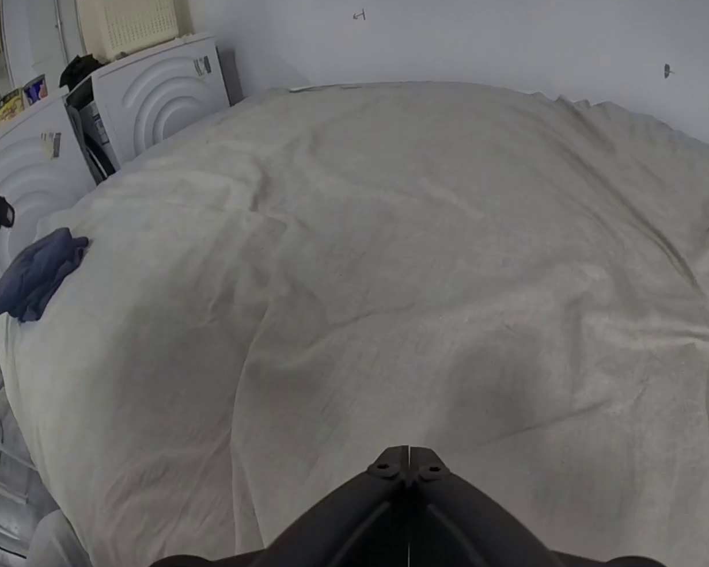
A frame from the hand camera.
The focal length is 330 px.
Quick one: point (329,309) or point (391,206), which is farther out from the camera? Format: JSON

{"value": "point (391,206)"}

Point (672,394) is less than 9.5 centimeters from camera, true? Format: JSON

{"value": false}

Is point (629,143) nearer to the camera than point (547,247), or the other way round? Format: JSON

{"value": "point (547,247)"}

